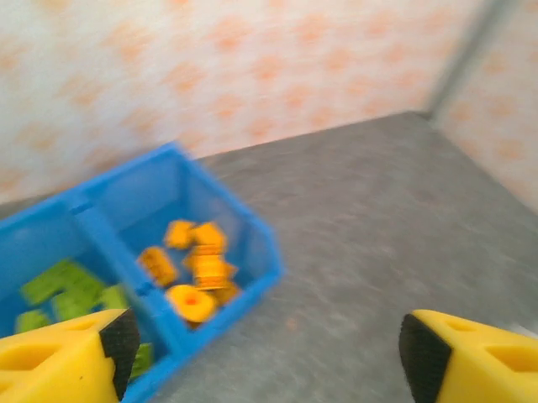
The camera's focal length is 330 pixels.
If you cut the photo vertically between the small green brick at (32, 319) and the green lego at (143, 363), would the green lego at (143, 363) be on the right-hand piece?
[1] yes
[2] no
1
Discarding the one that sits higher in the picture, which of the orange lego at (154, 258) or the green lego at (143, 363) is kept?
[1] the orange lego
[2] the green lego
2
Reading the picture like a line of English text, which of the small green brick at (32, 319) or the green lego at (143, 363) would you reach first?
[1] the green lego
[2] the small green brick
2
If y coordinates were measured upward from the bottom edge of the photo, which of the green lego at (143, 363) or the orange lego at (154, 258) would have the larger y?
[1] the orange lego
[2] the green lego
1
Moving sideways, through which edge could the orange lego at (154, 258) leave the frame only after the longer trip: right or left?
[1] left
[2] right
2
